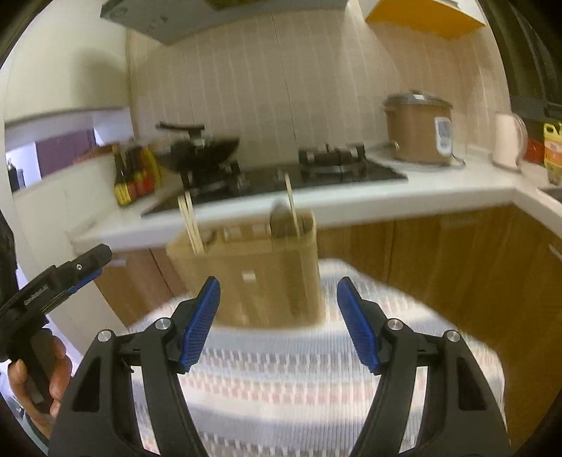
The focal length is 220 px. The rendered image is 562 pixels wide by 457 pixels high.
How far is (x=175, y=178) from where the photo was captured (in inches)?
38.48

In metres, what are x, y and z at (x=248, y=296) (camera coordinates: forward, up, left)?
(0.255, -0.084, 0.038)

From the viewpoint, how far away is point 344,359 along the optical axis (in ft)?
0.716

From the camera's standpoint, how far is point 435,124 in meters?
0.493

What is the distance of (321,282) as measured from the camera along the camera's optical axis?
352 mm

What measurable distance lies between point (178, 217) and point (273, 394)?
1.353 ft

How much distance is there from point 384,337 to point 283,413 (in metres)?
0.192

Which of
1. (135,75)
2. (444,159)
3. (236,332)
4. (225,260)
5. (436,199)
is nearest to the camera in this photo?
(225,260)

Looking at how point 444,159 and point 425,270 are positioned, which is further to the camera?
point 444,159

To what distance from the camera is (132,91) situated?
779mm

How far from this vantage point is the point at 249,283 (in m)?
0.242

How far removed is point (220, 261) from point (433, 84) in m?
1.218

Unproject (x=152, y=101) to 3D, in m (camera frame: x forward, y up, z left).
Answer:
(0.815, 0.643, 0.644)

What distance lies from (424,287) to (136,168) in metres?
1.174

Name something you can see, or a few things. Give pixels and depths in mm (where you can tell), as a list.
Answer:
- white kettle (508, 140)
- tan utensil holder (253, 267): 229 mm
- white patterned cloth (299, 380): 207 mm
- single stick (292, 207)
- gas hob (281, 175)
- brown rice cooker (418, 133): 542 mm

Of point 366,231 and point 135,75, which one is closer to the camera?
point 366,231

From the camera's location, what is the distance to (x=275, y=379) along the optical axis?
21.3 cm

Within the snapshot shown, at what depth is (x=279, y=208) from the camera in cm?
26.6
